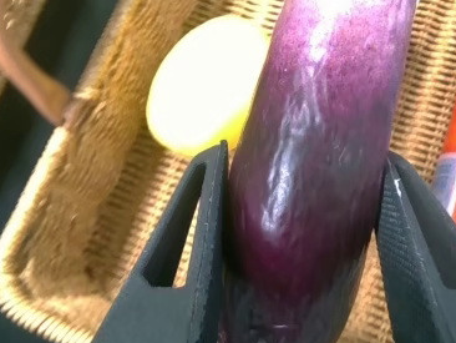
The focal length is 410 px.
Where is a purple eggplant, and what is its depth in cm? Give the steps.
Position in the image: (325, 137)
Opposite edges: (240, 144), (383, 171)
Apparent span = sqrt((383 - 240)^2 + (171 - 144)^2) = 146 px
Physical span ≈ 3.8 cm
Depth = focal length * physical span / apparent span = 410 * 3.8 / 146 = 10.7 cm
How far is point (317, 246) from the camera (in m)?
0.10
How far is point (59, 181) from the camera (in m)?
0.19
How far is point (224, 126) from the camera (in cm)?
20.4
